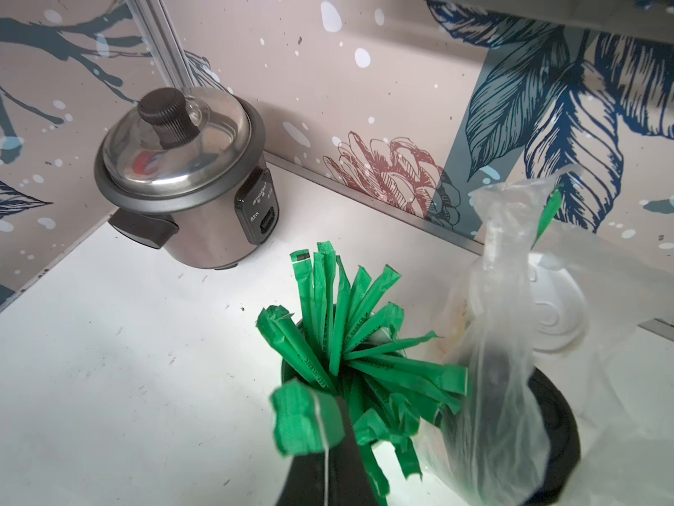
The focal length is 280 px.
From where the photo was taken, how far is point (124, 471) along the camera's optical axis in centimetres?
32.1

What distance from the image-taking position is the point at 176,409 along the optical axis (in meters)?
0.354

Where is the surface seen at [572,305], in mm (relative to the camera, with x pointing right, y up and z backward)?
(180, -37, -225)

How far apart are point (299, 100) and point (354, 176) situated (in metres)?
0.158

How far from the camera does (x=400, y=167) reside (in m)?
0.483

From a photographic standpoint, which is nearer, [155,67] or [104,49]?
[104,49]

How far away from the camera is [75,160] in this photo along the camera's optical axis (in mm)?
484

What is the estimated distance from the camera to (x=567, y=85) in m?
0.307

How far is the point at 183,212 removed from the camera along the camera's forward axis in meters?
0.316

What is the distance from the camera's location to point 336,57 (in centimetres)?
40.5

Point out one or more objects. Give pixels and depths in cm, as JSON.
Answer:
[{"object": "white lid", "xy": [559, 308], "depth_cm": 22.6}, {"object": "black lid", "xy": [554, 421], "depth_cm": 19.0}, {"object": "single straw", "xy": [300, 415], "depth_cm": 7.8}]

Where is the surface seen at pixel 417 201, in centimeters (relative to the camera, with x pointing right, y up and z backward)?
(14.2, 8.6, -51.2)

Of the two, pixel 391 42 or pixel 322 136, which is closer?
pixel 391 42

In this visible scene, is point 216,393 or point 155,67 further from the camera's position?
point 155,67

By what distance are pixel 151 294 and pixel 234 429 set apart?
23.3 centimetres

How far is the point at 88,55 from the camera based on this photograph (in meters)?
0.444

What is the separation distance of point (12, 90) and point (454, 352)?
0.644 meters

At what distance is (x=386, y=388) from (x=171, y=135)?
0.327 meters
